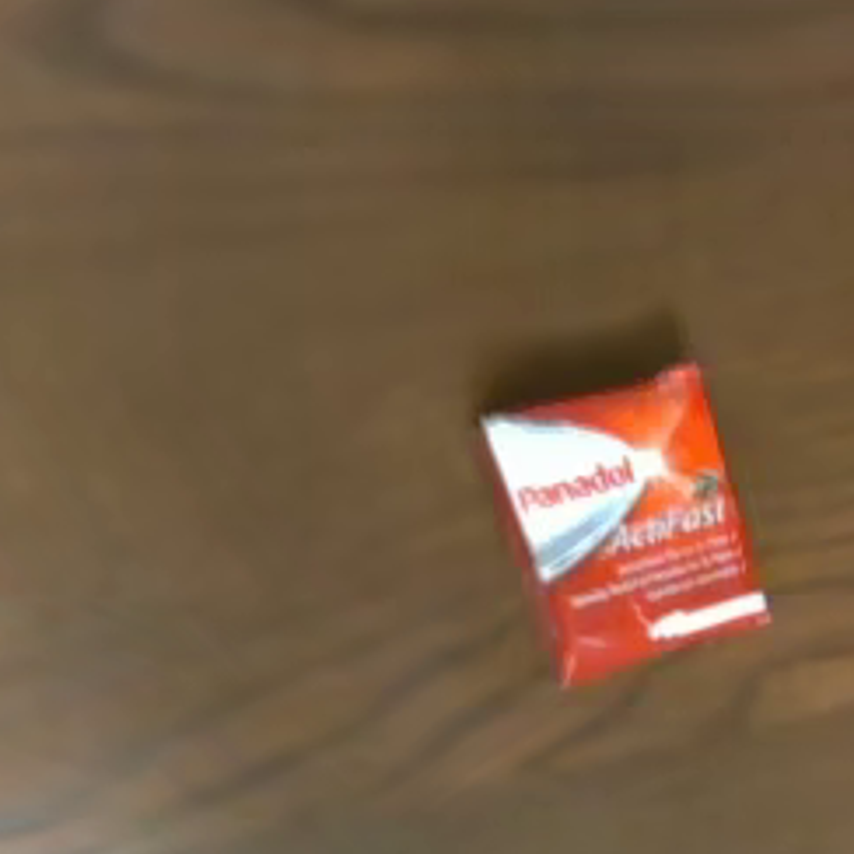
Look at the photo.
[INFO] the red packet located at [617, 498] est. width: 0.069 meters
